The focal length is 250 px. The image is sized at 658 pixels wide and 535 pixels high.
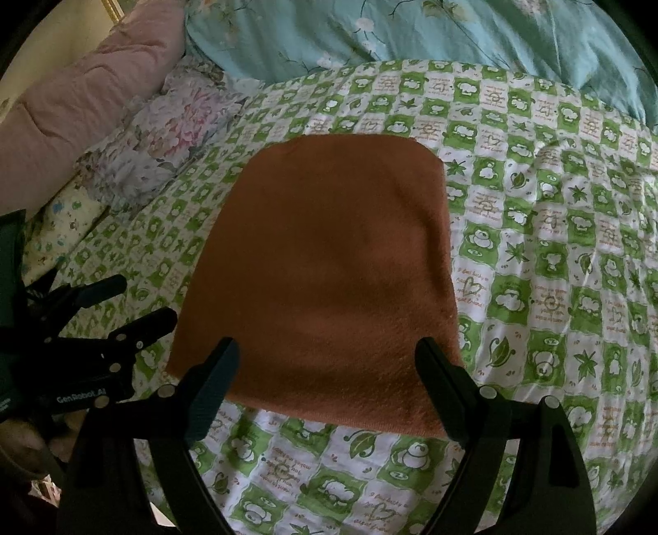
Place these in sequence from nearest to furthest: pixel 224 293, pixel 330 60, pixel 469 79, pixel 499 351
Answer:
pixel 499 351 < pixel 224 293 < pixel 469 79 < pixel 330 60

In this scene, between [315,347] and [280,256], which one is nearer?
[315,347]

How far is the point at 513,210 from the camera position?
8.02 inches

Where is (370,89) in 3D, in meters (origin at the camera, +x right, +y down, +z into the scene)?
(0.067, -0.272, 0.305)

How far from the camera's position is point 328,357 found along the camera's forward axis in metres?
0.151

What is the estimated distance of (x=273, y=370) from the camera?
157mm

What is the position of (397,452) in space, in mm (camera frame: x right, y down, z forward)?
(50, 127, 139)

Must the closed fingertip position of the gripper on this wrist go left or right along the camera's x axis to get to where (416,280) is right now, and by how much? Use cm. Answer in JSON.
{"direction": "right", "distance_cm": 6.0}

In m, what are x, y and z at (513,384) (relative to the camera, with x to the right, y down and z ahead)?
(0.135, 0.082, 0.132)

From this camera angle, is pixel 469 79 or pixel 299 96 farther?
pixel 299 96

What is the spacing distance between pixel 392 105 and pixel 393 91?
1.32 inches

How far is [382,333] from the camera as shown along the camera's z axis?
5.85 inches

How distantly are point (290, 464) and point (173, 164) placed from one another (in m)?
0.550

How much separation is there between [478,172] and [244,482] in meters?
0.376

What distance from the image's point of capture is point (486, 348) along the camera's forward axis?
15.9cm

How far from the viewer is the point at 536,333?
141 millimetres

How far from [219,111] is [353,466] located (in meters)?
0.613

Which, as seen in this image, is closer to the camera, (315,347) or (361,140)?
(315,347)

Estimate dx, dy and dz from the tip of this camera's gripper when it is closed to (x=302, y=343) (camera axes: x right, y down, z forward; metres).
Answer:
(-0.016, 0.011, 0.030)

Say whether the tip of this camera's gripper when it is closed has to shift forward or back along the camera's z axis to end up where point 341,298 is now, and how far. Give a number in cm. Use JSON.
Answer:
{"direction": "forward", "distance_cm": 3.8}

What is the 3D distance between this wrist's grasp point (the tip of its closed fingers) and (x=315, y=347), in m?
0.031

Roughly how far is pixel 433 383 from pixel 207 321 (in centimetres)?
17.2

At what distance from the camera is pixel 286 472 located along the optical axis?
0.476 ft

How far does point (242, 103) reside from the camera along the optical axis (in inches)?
17.54

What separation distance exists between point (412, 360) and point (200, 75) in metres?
0.690

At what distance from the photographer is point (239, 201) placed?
0.248 meters

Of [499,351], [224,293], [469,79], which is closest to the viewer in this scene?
[499,351]
